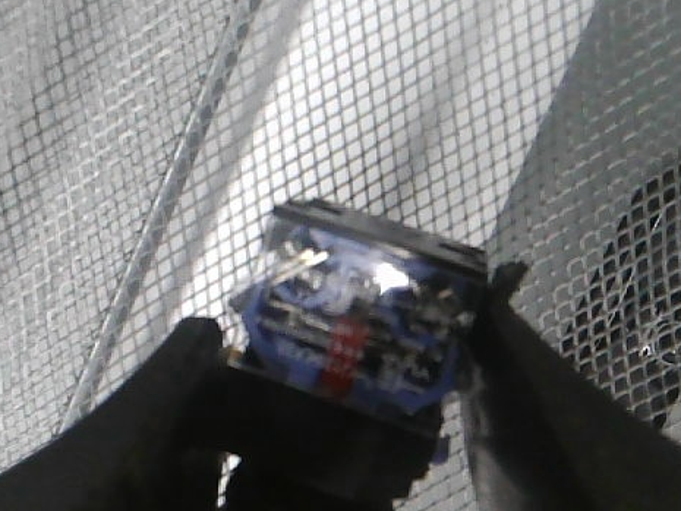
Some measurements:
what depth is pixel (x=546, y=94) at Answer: Close to 23.7 cm.
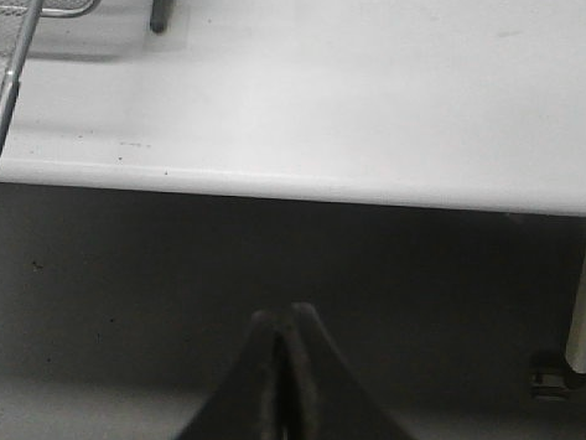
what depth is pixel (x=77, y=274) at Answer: Close to 119.4 cm.
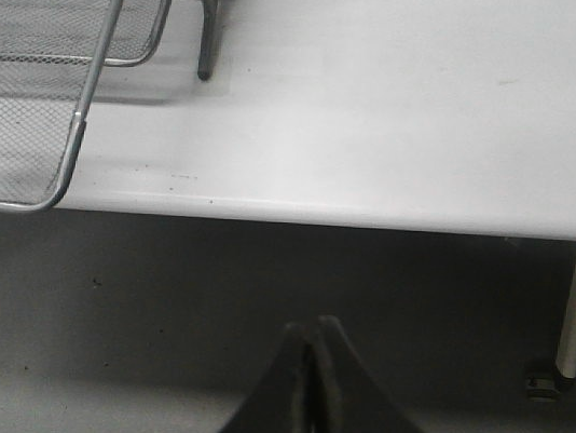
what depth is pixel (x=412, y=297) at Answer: Close to 114.3 cm.
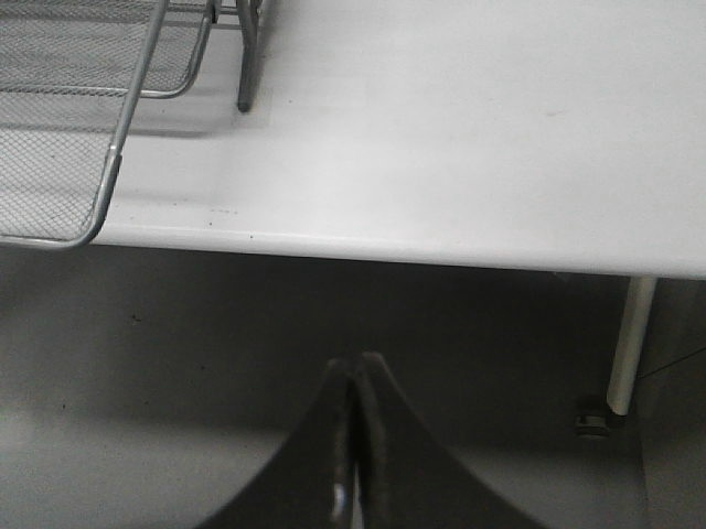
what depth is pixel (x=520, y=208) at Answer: Close to 39.7 cm.
